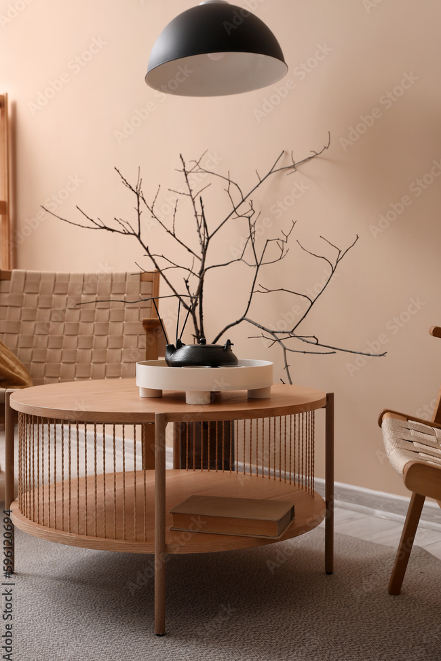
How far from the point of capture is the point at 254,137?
263cm

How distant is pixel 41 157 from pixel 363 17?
7.15 feet

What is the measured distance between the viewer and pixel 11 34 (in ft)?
12.8

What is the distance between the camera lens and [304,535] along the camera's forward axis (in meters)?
2.01

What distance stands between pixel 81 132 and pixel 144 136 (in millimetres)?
548

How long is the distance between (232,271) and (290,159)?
1.80 feet

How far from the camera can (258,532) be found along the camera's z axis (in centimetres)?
138

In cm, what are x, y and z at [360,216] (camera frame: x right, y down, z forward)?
(52, -42, 228)

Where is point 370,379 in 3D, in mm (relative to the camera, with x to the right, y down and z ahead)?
(554, 181, 2271)

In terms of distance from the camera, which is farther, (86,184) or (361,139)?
(86,184)

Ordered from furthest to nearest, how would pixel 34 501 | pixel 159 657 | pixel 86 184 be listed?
pixel 86 184 → pixel 34 501 → pixel 159 657

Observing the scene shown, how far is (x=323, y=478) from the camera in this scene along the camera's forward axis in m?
2.45

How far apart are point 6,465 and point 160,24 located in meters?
2.33

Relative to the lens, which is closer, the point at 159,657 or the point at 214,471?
the point at 159,657

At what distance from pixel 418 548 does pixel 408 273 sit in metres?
0.91

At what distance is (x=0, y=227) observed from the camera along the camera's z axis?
13.0ft

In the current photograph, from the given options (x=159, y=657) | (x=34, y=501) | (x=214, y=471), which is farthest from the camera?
(x=214, y=471)

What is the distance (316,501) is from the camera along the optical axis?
1.68 meters

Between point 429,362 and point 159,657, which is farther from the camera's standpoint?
point 429,362

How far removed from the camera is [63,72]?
11.7ft

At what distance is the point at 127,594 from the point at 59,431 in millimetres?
2115

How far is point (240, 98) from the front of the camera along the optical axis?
105 inches

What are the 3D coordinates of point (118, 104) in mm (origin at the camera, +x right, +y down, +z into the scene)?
(-540, -1197, 3257)
